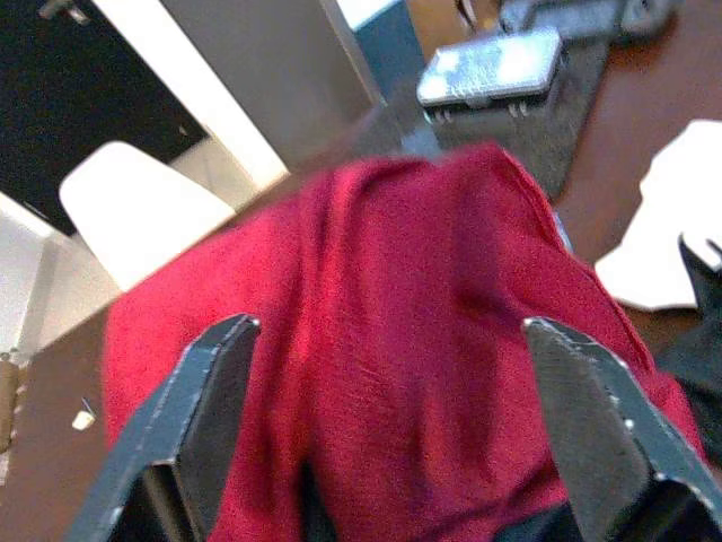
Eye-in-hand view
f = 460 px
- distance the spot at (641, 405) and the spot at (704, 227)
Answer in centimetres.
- Approximately 34.5 cm
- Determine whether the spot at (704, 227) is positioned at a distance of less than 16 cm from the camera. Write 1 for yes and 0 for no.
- 0
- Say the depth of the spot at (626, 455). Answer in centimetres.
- Approximately 7.0 cm
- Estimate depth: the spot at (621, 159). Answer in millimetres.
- Approximately 464 mm
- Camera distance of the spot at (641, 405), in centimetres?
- Approximately 7.4 cm
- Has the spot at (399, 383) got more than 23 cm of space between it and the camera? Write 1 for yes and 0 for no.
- 0
